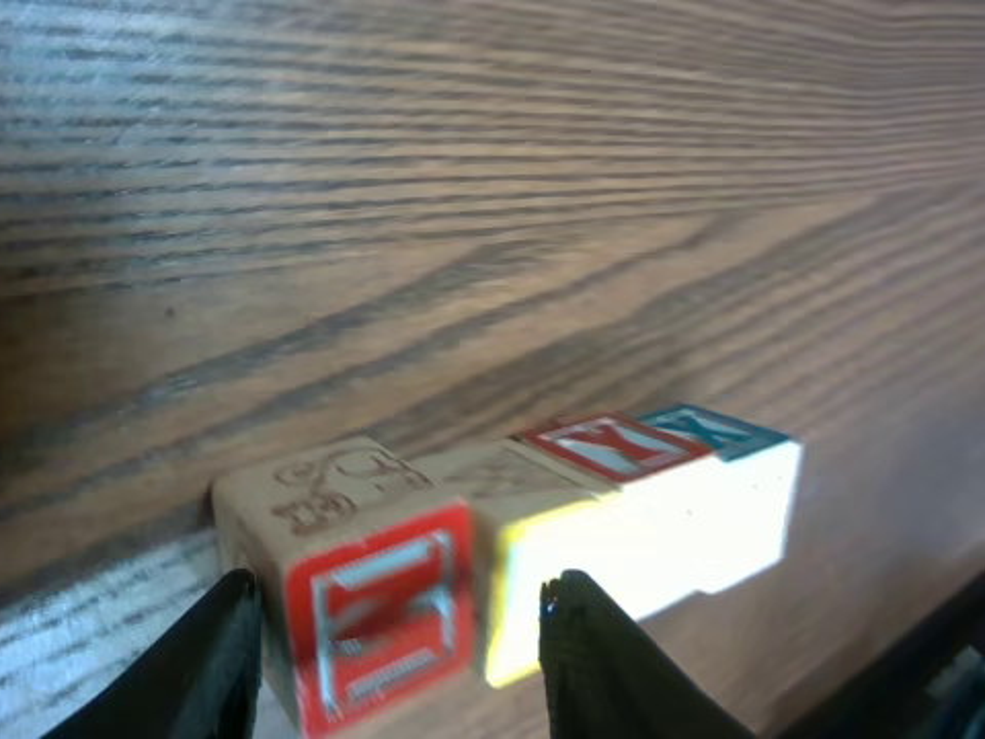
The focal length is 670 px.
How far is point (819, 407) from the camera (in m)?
0.214
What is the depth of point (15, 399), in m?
0.091
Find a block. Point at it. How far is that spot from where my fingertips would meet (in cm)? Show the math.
Where the fingertips would meet: at (390, 607), depth ≈ 9.5 cm
Block: at (341, 524), depth ≈ 9.2 cm
Ahead = object depth − fingertip depth = 9.2 − 9.5 = -0.3 cm
Right of the fingertips ≈ -0.7 cm
Down from the fingertips ≈ -1.3 cm
Straight-line distance = √(ahead² + right² + down²) = √((-0.3)² + (-0.7)² + (-1.3)²) = 1.5 cm
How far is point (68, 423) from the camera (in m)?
0.095
